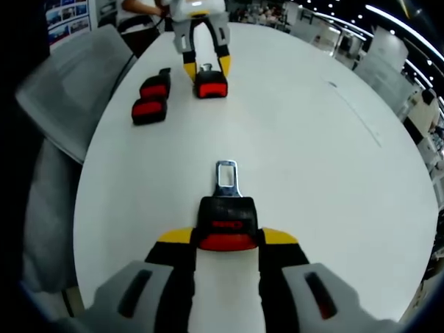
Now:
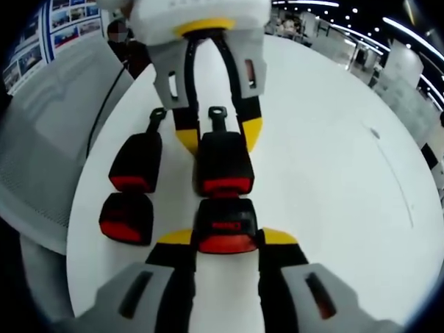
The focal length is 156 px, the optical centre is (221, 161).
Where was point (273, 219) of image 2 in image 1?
[243, 107]
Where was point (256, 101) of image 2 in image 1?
[226, 47]
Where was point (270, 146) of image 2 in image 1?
[241, 80]
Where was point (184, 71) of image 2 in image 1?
[189, 34]
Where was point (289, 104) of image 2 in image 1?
[257, 64]
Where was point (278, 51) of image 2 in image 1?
[256, 35]
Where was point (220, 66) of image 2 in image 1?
[206, 46]
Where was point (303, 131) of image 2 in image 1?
[265, 76]
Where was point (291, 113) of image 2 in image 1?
[258, 68]
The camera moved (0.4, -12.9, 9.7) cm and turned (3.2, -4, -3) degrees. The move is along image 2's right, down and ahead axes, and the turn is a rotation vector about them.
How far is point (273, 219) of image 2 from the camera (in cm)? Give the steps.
Match in image 1: (243, 107)
Lens distortion: too large to triangulate
Depth ≈ 14.2 cm
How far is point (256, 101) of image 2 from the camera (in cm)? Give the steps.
Match in image 1: (226, 47)
Lens distortion: too large to triangulate
Depth ≈ 13.3 cm
